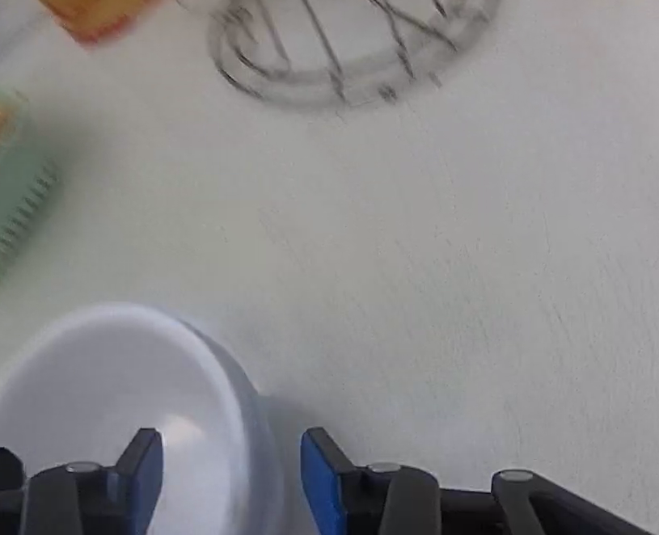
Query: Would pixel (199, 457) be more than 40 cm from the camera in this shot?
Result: No.
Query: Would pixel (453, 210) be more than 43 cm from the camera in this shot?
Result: No.
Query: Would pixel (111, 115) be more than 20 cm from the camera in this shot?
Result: Yes.
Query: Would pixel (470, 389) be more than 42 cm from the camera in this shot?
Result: No.
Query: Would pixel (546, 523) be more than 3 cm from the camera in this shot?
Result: Yes.
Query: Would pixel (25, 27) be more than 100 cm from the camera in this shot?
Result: No.
